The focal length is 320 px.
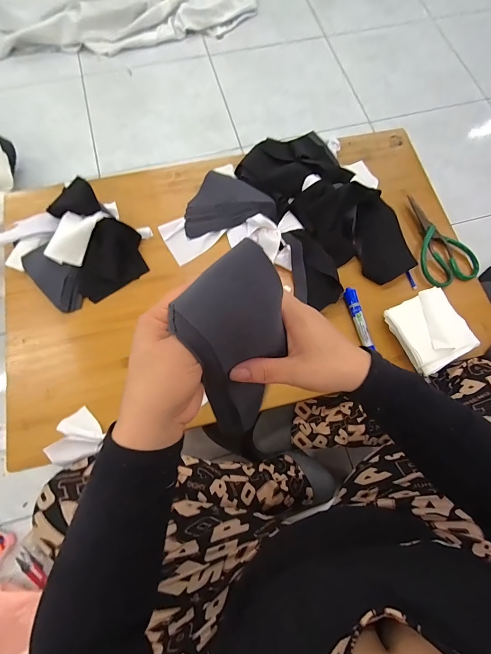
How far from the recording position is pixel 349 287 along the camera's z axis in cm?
53.3

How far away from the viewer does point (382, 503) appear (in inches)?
15.36

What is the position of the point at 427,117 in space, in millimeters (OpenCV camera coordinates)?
(575, -656, 1008)

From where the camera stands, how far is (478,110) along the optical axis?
97.8 centimetres

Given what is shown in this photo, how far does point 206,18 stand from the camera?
1.115m

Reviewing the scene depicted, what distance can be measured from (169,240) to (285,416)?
37.3 centimetres

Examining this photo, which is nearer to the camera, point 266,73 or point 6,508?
point 6,508

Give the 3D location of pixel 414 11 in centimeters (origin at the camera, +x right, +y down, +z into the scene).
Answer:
(66.5, -122.4, 127.9)

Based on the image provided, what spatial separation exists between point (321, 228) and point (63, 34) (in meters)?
1.147

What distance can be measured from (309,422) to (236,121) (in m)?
0.916

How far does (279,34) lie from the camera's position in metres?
1.164

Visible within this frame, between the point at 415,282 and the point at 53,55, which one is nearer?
the point at 415,282

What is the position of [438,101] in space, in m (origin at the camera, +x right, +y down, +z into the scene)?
(0.614, -0.710, 1.016)

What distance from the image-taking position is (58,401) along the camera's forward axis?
49.8 cm

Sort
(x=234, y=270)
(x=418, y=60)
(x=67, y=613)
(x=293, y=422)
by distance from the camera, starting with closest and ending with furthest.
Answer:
(x=234, y=270) < (x=67, y=613) < (x=293, y=422) < (x=418, y=60)

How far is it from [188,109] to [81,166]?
359 mm

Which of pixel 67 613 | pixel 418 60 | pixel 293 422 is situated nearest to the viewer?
pixel 67 613

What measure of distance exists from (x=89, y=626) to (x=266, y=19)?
161.3 cm

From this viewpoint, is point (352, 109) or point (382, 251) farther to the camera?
point (352, 109)

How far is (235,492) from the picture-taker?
457mm

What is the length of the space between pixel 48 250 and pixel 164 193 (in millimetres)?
232

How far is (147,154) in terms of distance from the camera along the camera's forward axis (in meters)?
0.979

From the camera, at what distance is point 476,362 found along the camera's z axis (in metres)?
0.461
